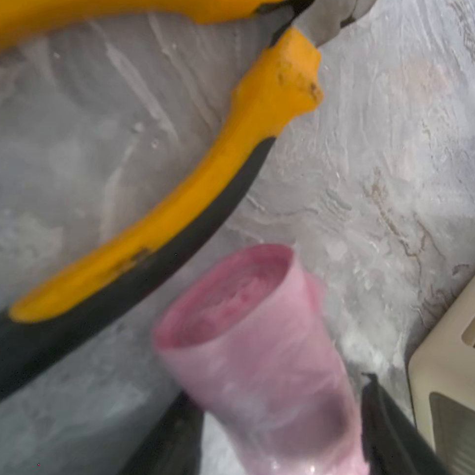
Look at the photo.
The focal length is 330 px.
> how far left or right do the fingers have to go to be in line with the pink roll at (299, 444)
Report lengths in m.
0.004 right
